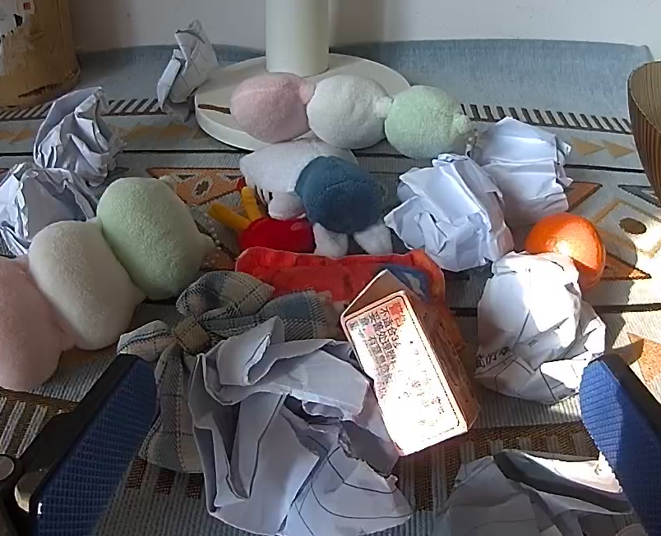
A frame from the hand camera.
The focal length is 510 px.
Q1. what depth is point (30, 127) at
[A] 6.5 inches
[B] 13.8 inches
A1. B

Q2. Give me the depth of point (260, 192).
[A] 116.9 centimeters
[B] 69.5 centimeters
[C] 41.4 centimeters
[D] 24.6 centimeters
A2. D

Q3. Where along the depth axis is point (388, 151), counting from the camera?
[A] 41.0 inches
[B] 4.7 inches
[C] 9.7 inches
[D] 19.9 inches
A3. C

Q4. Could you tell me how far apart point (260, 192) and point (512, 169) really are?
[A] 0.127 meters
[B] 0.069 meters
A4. A

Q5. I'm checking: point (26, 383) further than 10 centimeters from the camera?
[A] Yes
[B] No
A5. A

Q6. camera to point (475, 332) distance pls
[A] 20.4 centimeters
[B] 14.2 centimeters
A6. A

